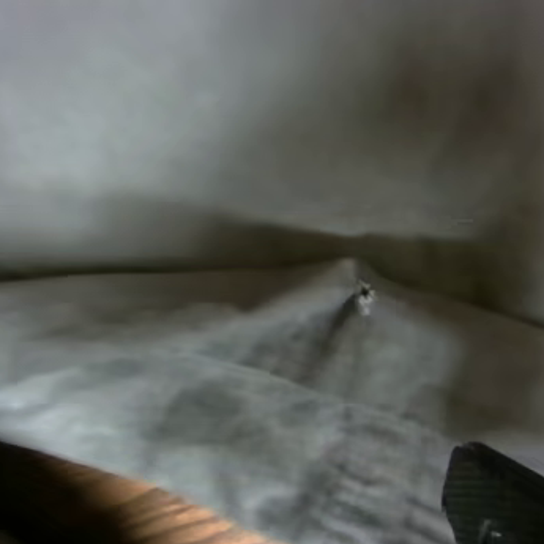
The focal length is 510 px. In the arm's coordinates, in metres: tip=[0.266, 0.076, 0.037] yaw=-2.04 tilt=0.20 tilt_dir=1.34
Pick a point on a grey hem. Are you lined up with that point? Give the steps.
Grey hem: at (235, 396)
Going straight down, the gripper lands at: (248, 338)
Offset right in the picture ≈ -0.003 m
Offset up in the picture ≈ -0.021 m
Picture right, in the arm's axes = (cos(yaw), sin(yaw)) = (cos(-2.04), sin(-2.04)) = (-0.452, -0.892)
Picture up, in the arm's axes = (-sin(yaw), cos(yaw)) = (0.892, -0.452)
Move = offset right × picture right + offset up × picture up = -0.003 × (-0.452, -0.892) + (-0.021) × (0.892, -0.452) = (-0.017, 0.012) m
Target = tip + move = (0.266, 0.076) + (-0.017, 0.012) = (0.249, 0.088) m
Length of the move = √((-0.017)² + 0.012²) = 0.021 m
Lined up (within 0.02 m)? 0.021 ≥ 0.02, so no
